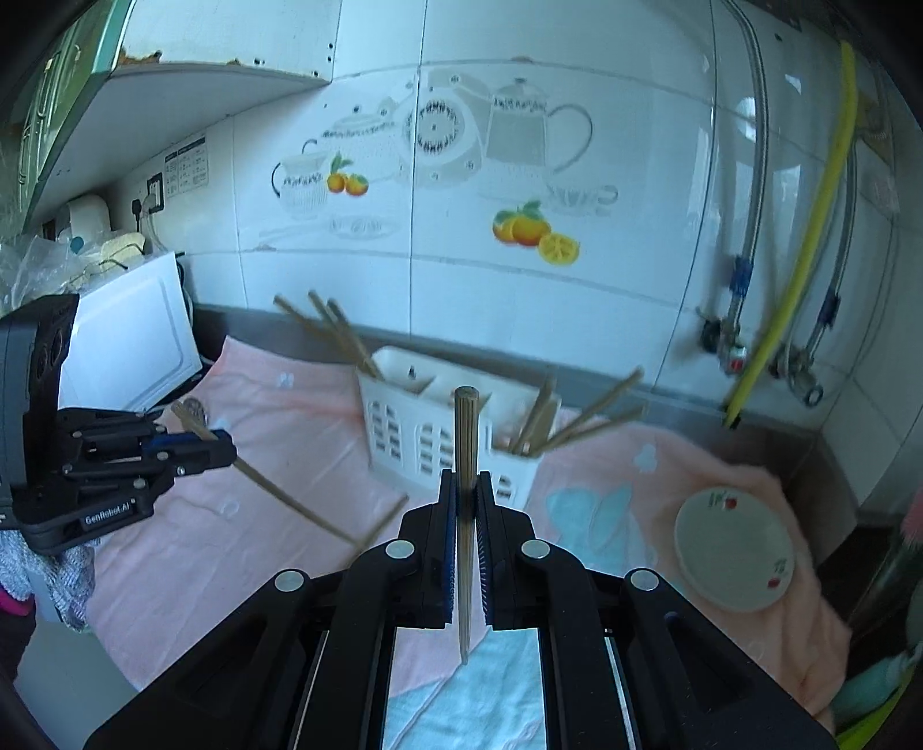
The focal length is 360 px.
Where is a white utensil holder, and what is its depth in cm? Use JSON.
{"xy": [408, 409], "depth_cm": 32.7}
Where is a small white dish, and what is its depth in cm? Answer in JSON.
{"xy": [735, 550], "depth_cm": 30.6}
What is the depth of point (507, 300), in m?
0.41
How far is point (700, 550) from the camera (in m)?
0.32
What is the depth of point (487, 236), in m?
0.38
